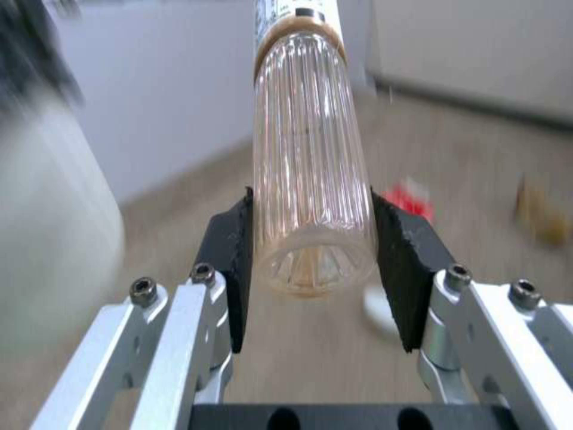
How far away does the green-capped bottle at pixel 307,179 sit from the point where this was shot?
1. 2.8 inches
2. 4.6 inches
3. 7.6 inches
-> 2.
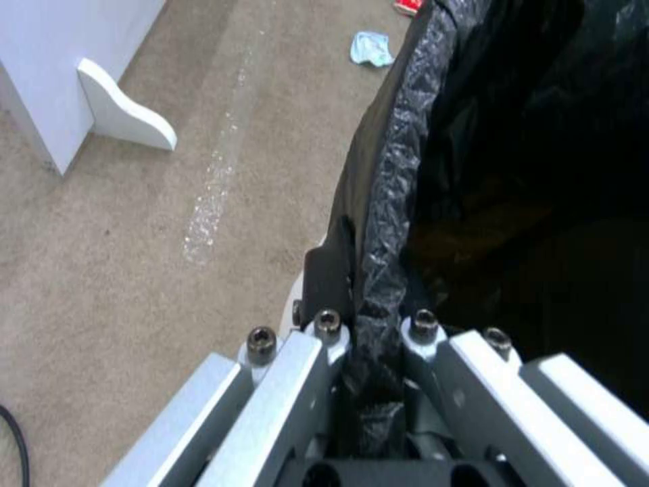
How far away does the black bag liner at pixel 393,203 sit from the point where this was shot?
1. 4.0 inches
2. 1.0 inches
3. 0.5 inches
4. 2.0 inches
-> 1.
